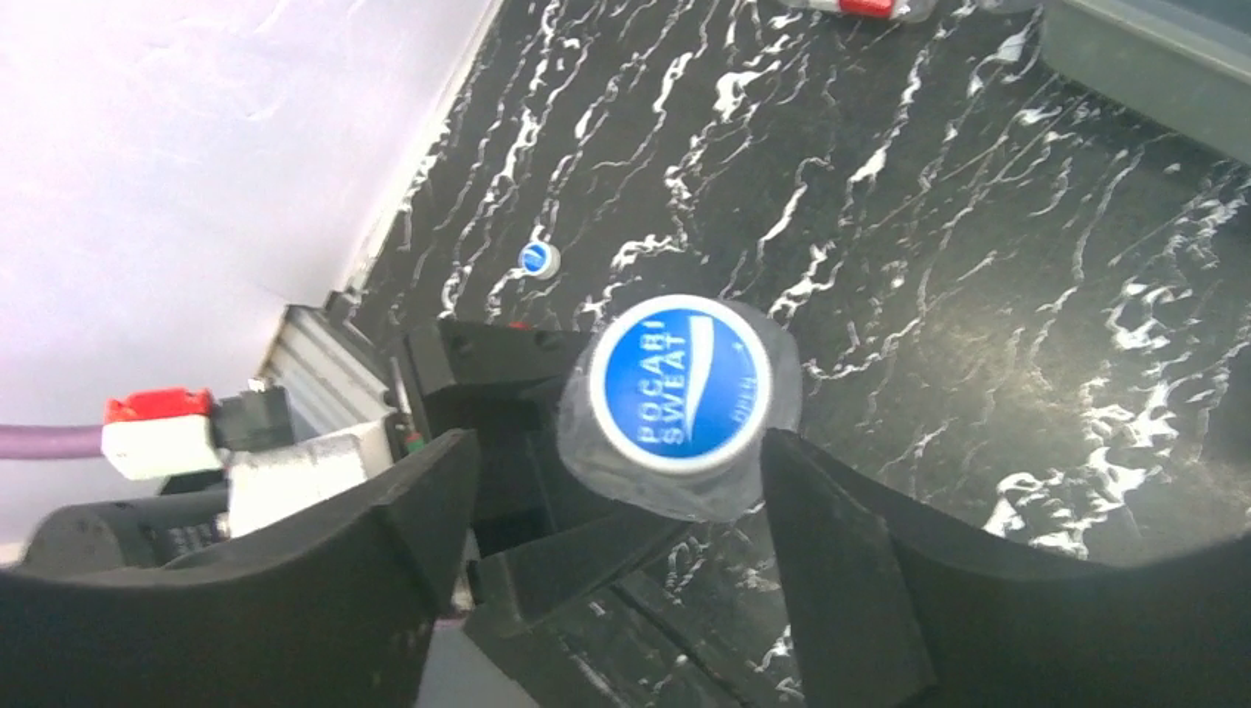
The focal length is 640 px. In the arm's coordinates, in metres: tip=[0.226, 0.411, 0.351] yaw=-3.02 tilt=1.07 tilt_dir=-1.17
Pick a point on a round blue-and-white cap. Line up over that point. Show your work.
Round blue-and-white cap: pixel (540, 257)
Where the gripper would land: (833, 442)
Gap right in the picture ≈ -0.230 m
Gap up in the picture ≈ 0.159 m
Picture right, in the arm's axes = (cos(yaw), sin(yaw)) = (cos(-3.02), sin(-3.02)) = (-0.993, -0.121)
Picture up, in the arm's axes = (-sin(yaw), cos(yaw)) = (0.121, -0.993)
Move = gap right × picture right + gap up × picture up = -0.230 × (-0.993, -0.121) + 0.159 × (0.121, -0.993) = (0.248, -0.130) m
Goal = tip + move = (0.226, 0.411) + (0.248, -0.130) = (0.474, 0.281) m
Distance to move = √(0.248² + (-0.130)²) = 0.280 m
Lined up already (within 0.02 m)? 0.280 ≥ 0.02, so no
